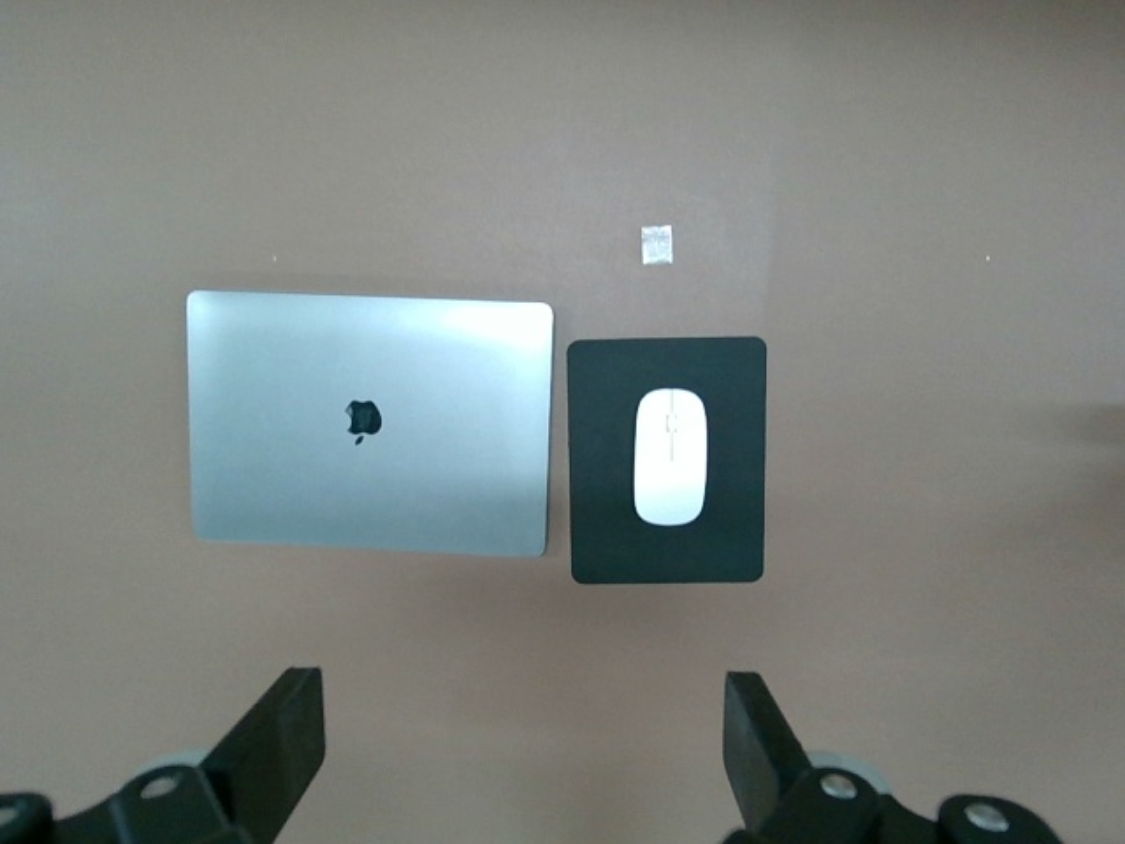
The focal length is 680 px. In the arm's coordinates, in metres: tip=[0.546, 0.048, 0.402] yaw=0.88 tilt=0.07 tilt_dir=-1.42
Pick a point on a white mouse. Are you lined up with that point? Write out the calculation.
White mouse: at (670, 456)
Going straight down, the gripper lands at: (579, 434)
Error right in the picture: about 0.076 m
Error up in the picture: about -0.019 m
Picture right, in the arm's axes = (cos(yaw), sin(yaw)) = (cos(0.88), sin(0.88)) = (0.637, 0.771)
Picture up, in the arm's axes = (-sin(yaw), cos(yaw)) = (-0.771, 0.637)
Move = error right * picture right + error up * picture up = 0.076 * (0.637, 0.771) + (-0.019) * (-0.771, 0.637) = (0.063, 0.046) m
New position = tip + move = (0.546, 0.048) + (0.063, 0.046) = (0.609, 0.094) m
Distance to move = sqrt(0.063^2 + 0.046^2) = 0.078 m
Lined up (within 0.02 m)? 0.078 >= 0.02, so no
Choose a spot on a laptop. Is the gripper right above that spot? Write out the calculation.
Laptop: at (357, 421)
Going straight down, the gripper lands at: (579, 434)
Error right in the picture: about -0.183 m
Error up in the picture: about 0.015 m
Picture right, in the arm's axes = (cos(yaw), sin(yaw)) = (cos(0.88), sin(0.88)) = (0.637, 0.771)
Picture up, in the arm's axes = (-sin(yaw), cos(yaw)) = (-0.771, 0.637)
Move = error right * picture right + error up * picture up = -0.183 * (0.637, 0.771) + 0.015 * (-0.771, 0.637) = (-0.128, -0.132) m
New position = tip + move = (0.546, 0.048) + (-0.128, -0.132) = (0.418, -0.084) m
Distance to move = sqrt((-0.128)^2 + (-0.132)^2) = 0.184 m
Lined up (within 0.02 m)? 0.184 >= 0.02, so no
